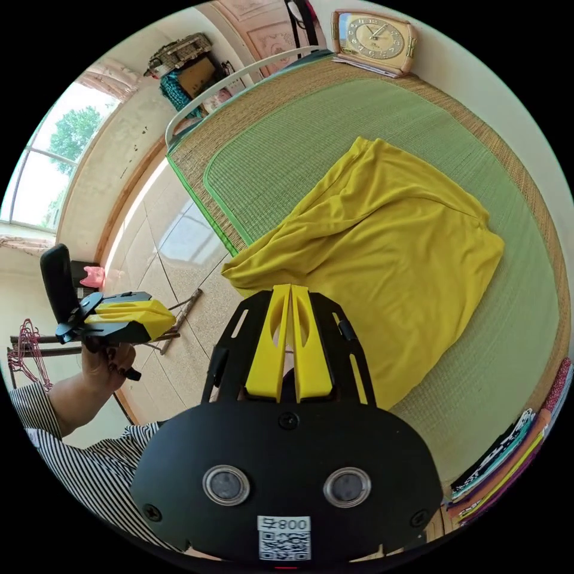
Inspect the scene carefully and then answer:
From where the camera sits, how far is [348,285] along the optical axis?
22.6 cm

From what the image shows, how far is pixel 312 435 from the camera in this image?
0.040 metres

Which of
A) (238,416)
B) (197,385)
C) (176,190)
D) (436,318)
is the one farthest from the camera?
(176,190)

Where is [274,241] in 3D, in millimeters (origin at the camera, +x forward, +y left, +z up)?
(213, 20, 66)

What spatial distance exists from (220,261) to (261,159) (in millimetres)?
702

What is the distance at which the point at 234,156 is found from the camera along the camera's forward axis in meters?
0.312

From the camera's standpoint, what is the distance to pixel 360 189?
0.214 metres

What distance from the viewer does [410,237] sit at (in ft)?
0.677

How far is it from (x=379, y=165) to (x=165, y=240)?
1.385m

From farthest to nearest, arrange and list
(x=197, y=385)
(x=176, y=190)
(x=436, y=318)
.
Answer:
1. (x=176, y=190)
2. (x=197, y=385)
3. (x=436, y=318)

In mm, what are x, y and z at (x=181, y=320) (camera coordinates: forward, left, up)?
(895, 663, -169)

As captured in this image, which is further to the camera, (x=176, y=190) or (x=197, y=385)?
(x=176, y=190)

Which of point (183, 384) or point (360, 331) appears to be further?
point (183, 384)

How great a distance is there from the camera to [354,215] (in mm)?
218

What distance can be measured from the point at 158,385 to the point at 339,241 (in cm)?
149.6

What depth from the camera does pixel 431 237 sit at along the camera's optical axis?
0.201 metres

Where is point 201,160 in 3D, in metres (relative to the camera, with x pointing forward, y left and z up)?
(0.337, 0.243, 0.360)

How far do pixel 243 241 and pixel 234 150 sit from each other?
0.279 metres

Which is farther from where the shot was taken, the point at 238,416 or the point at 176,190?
the point at 176,190

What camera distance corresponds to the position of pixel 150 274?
1.055m

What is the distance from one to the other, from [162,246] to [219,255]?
23.85 inches

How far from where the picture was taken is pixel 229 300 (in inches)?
33.44

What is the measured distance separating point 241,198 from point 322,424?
1.106 ft
